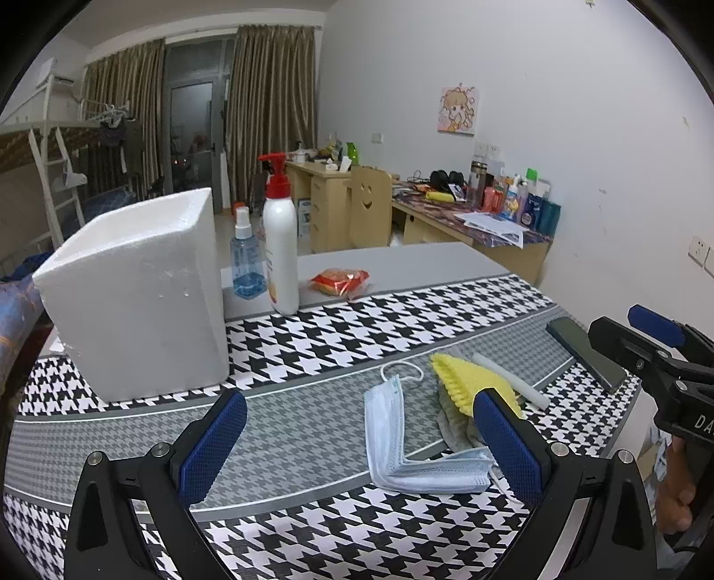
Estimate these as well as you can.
Camera-wise, the surface at (371,425) or the surface at (506,191), which is closer? the surface at (371,425)
Estimate the real-world distance between the surface at (386,103) and the surface at (497,212). A rough figure will do. 1.43 m
How far away from the viewer does the surface at (386,103) sit? A rough figure will do. 1.72 m
